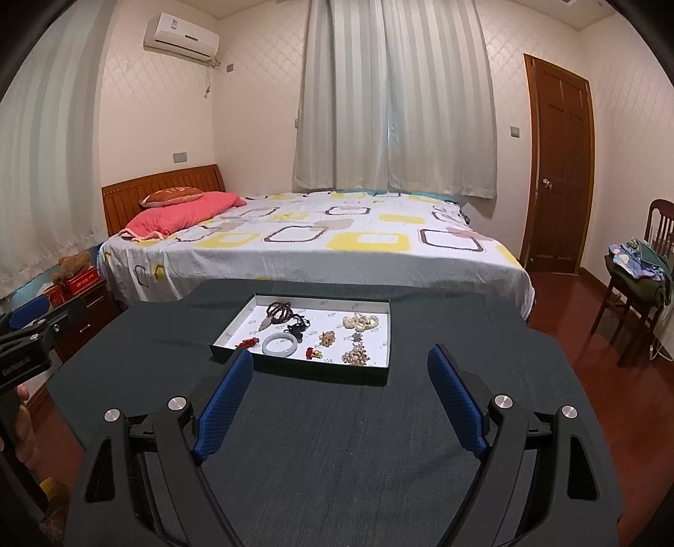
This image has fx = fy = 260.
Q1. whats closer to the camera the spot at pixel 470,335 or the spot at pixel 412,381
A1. the spot at pixel 412,381

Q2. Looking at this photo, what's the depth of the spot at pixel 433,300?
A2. I'd estimate 626 mm.

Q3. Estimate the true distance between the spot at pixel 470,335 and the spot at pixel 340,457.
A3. 359 mm

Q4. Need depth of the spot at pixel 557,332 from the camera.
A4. Close to 1170 mm.

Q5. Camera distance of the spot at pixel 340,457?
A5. Maybe 274 mm.

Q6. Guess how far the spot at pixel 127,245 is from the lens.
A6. 1007 mm.

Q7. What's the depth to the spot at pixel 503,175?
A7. That's 1692 mm.

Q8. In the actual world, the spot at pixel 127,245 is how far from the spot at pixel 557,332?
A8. Just about 2540 mm.

